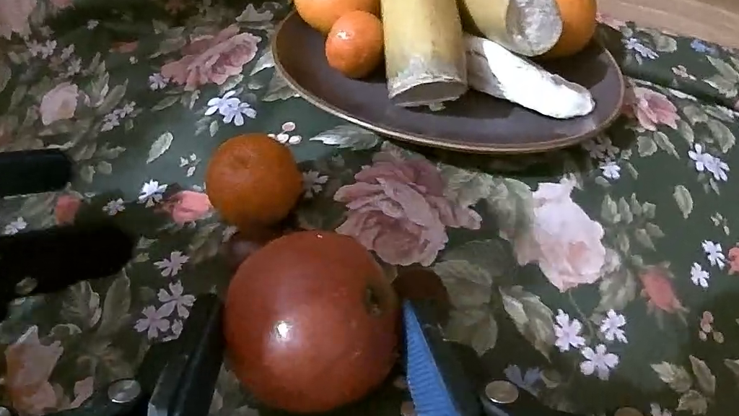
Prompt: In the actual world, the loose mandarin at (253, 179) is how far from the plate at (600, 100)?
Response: 17.2 cm

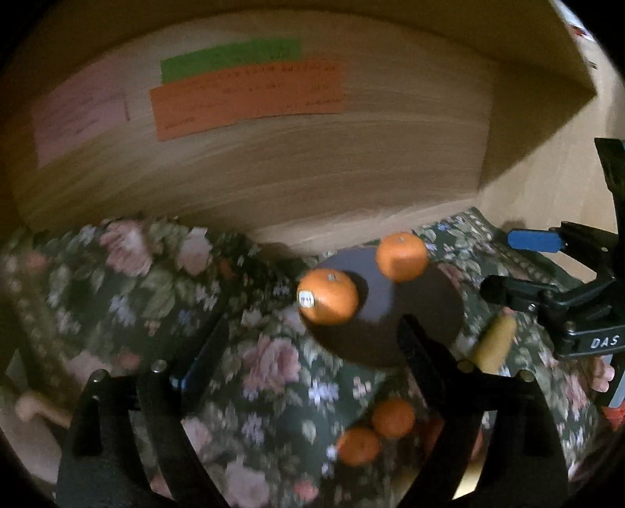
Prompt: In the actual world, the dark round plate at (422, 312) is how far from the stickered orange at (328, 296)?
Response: 12.2 cm

